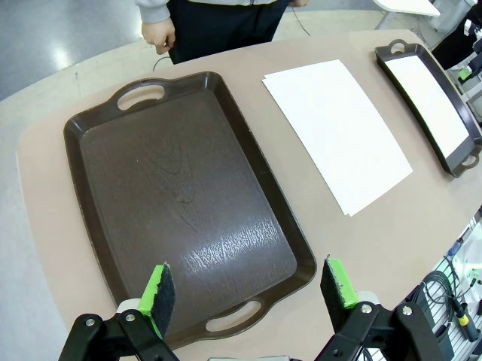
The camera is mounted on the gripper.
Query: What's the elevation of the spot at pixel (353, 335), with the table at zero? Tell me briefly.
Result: Its height is 32.2 cm.
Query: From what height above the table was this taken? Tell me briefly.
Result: It's 40.4 cm up.
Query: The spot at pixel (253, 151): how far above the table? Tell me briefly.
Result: It's 1.9 cm up.
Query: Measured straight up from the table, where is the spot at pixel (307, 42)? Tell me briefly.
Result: It's 0.0 cm up.
